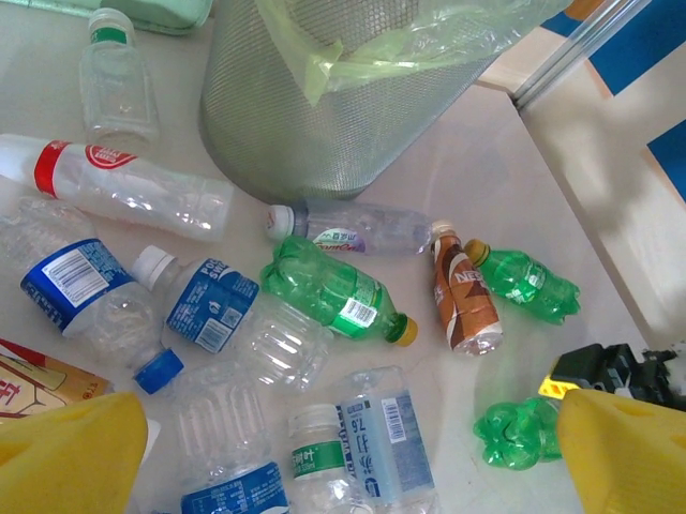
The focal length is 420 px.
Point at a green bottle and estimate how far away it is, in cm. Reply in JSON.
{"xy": [323, 286], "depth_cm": 36.1}
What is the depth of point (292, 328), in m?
0.323
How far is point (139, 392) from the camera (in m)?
0.300
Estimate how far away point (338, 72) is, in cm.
27.6
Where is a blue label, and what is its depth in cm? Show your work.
Pixel: (68, 281)
Opposite edges: (55, 252), (91, 302)
Apparent span = sqrt((91 - 55)**2 + (302 - 252)**2) = 62 px
Real span ~ 4.0 cm
Depth = focal length * real span / apparent span = 420 * 4.0 / 62 = 27.1 cm
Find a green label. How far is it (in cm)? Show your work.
Pixel: (325, 455)
Opposite edges: (293, 463), (342, 452)
Apparent span = sqrt((342 - 293)**2 + (463 - 452)**2) = 50 px
Real span ~ 3.7 cm
Depth = focal length * real span / apparent span = 420 * 3.7 / 50 = 31.1 cm
